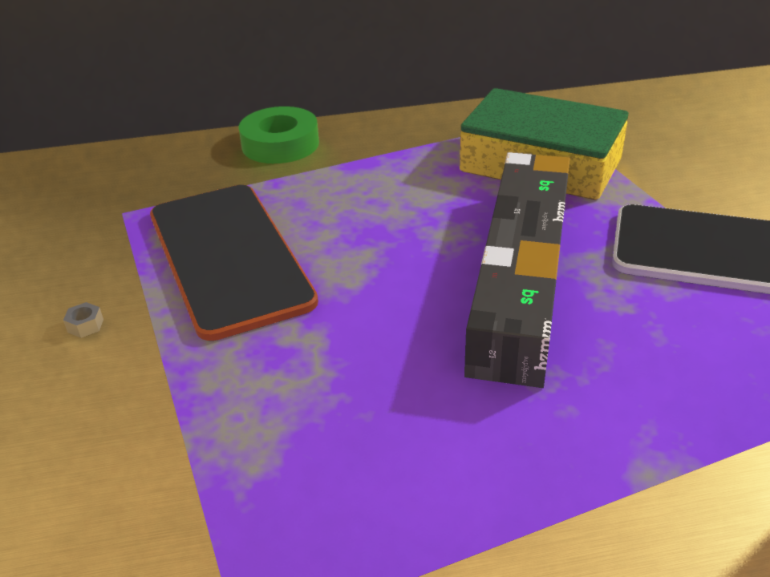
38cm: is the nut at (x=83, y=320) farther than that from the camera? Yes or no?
Yes
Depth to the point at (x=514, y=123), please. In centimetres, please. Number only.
60.6
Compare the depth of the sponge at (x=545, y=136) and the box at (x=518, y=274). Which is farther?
sponge
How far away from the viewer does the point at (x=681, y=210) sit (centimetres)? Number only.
56.4
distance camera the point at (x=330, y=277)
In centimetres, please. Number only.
53.0
